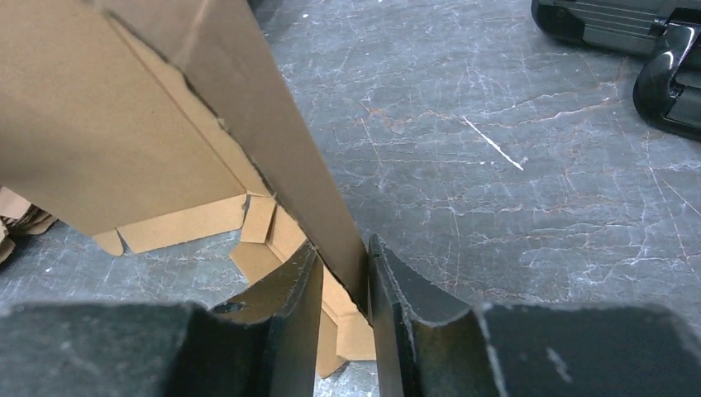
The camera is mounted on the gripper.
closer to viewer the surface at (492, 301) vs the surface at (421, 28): surface at (492, 301)
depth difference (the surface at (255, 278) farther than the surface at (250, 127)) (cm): 18.7
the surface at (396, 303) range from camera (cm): 7.7
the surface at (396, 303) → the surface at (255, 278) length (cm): 20.7
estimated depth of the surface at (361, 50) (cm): 37.9
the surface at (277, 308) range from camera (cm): 7.4
